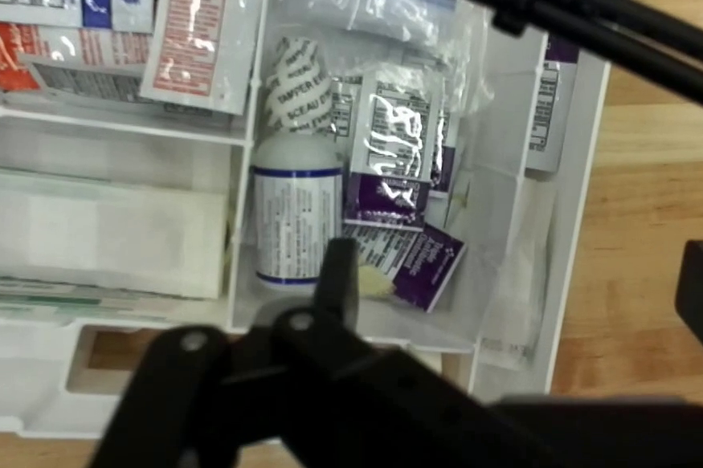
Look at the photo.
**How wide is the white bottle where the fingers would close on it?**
3.2 cm

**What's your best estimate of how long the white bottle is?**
6.0 cm

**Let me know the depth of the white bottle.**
21.8 cm

